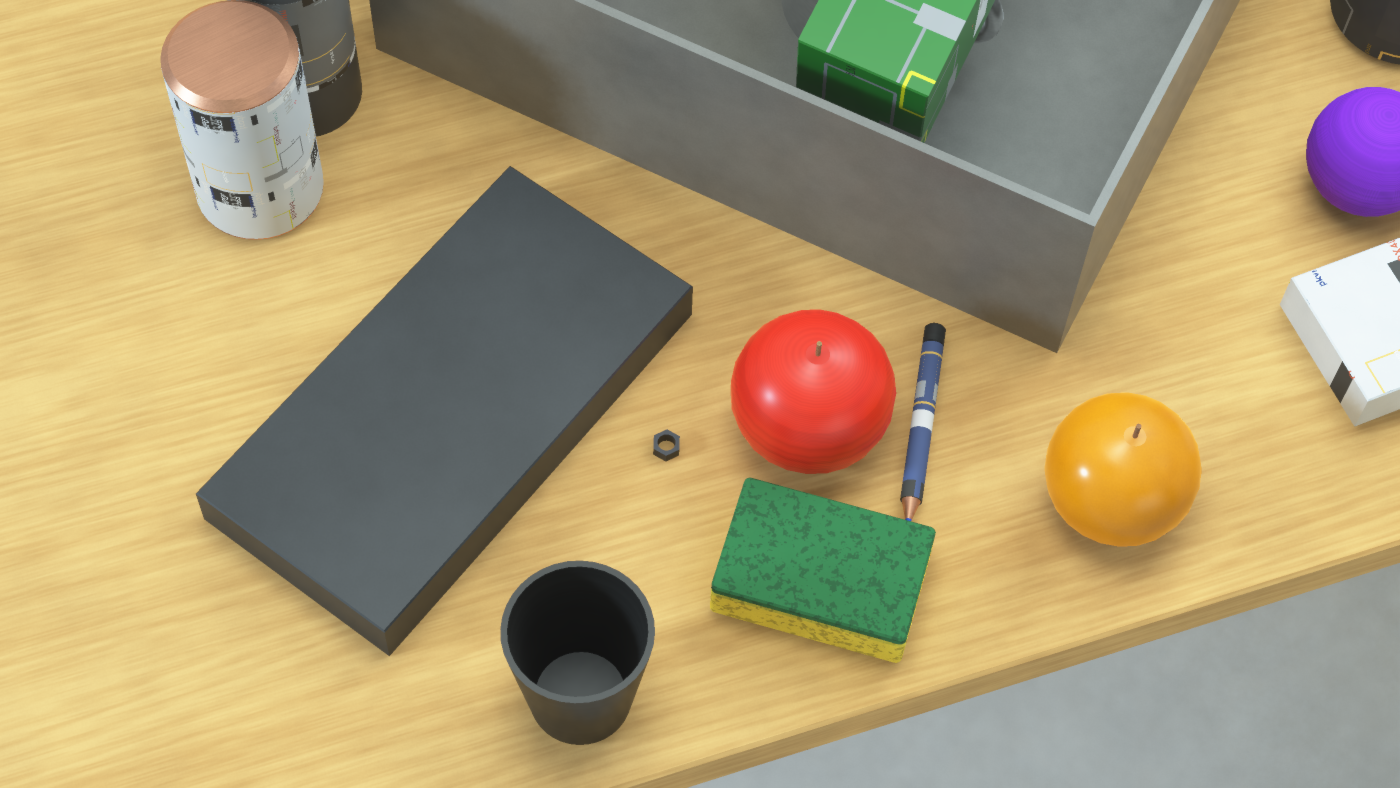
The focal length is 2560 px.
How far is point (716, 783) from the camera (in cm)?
188.4
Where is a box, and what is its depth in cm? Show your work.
Position in the image: (446, 408)
Opposite edges: (287, 580), (601, 226)
Size in the image = sqrt((601 - 287)^2 + (580 - 226)^2) = 473 px
Physical size ≈ 24.0 cm
Distance from the camera = focal length * physical size / size in the image = 2560 * 24.0 / 473 = 129.9 cm
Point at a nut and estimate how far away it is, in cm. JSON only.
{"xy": [666, 437], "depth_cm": 126.6}
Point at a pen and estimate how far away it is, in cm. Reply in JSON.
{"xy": [922, 419], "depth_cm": 126.6}
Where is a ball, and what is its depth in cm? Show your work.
Position in the image: (1358, 152)
Opposite edges: (1353, 91), (1353, 213)
Size in the image = 213 - 91 = 122 px
Physical size ≈ 6.2 cm
Distance from the camera = focal length * physical size / size in the image = 2560 * 6.2 / 122 = 130.1 cm
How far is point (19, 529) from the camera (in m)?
1.24
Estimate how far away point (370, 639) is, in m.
1.21
